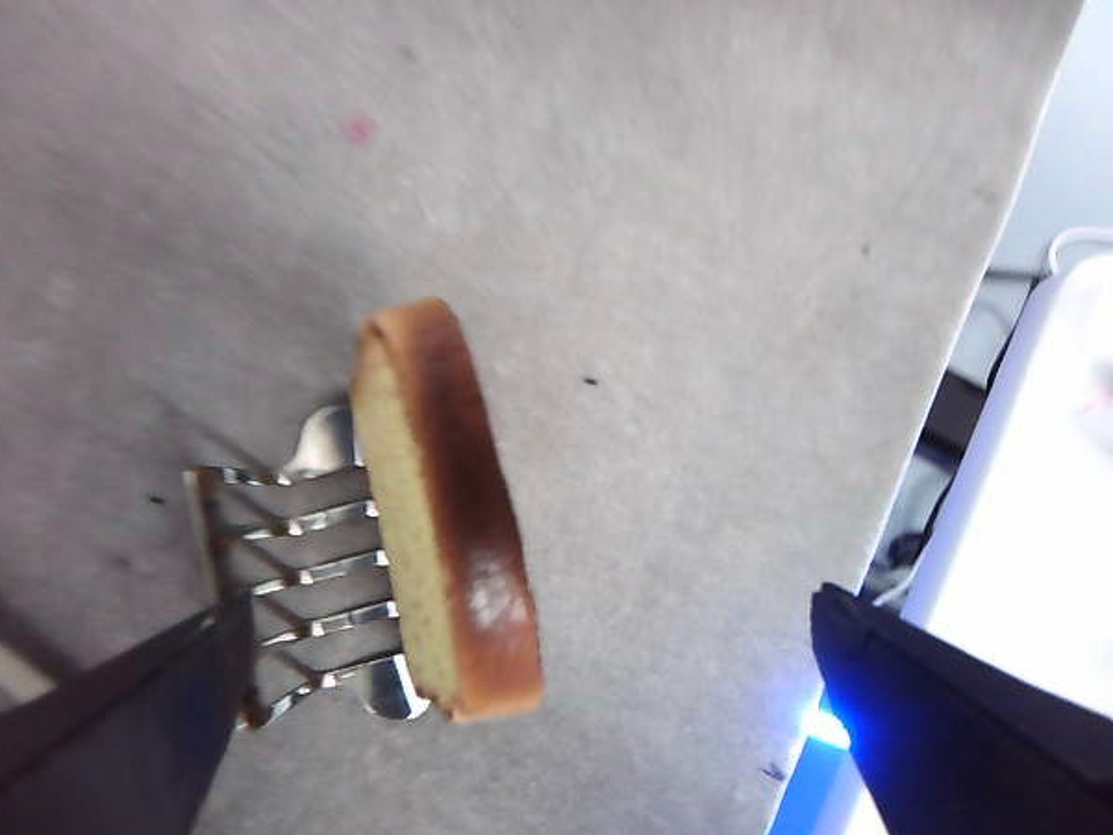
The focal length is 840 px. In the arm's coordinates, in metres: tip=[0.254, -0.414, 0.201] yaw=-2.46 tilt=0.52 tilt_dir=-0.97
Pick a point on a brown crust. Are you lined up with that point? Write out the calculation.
Brown crust: pixel (489, 600)
Where the gripper would land: (524, 606)
Gap right in the picture: about -0.007 m
Gap up in the picture: about 0.001 m
Picture right, in the arm's axes = (cos(yaw), sin(yaw)) = (cos(-2.46), sin(-2.46)) = (-0.777, -0.630)
Picture up, in the arm's axes = (-sin(yaw), cos(yaw)) = (0.630, -0.777)
Move = gap right * picture right + gap up * picture up = -0.007 * (-0.777, -0.630) + 0.001 * (0.630, -0.777) = (0.006, 0.004) m
Target = tip + move = (0.254, -0.414) + (0.006, 0.004) = (0.260, -0.410) m
Length of the move = sqrt(0.006^2 + 0.004^2) = 0.007 m
Lined up (within 0.02 m)? 0.007 < 0.02, so yes
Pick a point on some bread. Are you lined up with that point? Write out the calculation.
Bread: pixel (449, 523)
Where the gripper would land: (524, 606)
Gap right in the picture: about -0.015 m
Gap up in the picture: about 0.018 m
Picture right, in the arm's axes = (cos(yaw), sin(yaw)) = (cos(-2.46), sin(-2.46)) = (-0.777, -0.630)
Picture up, in the arm's axes = (-sin(yaw), cos(yaw)) = (0.630, -0.777)
Move = gap right * picture right + gap up * picture up = -0.015 * (-0.777, -0.630) + 0.018 * (0.630, -0.777) = (0.023, -0.005) m
Target = tip + move = (0.254, -0.414) + (0.023, -0.005) = (0.277, -0.419) m
Length of the move = sqrt(0.023^2 + (-0.005)^2) = 0.024 m
Lined up (within 0.02 m)? 0.024 >= 0.02, so no
